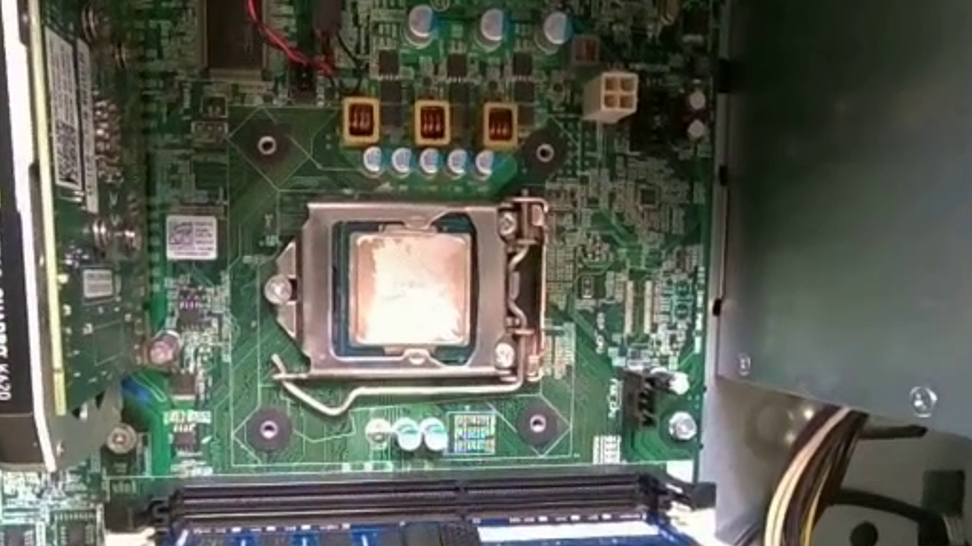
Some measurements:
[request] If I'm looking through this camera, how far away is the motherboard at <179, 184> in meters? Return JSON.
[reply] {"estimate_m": 0.194}
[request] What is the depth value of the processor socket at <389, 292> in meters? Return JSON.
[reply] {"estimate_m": 0.198}
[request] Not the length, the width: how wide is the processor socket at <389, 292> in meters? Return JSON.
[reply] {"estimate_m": 0.051}
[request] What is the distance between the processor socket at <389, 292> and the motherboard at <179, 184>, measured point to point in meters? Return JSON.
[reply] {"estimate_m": 0.061}
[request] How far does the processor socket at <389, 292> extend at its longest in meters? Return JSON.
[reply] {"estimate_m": 0.073}
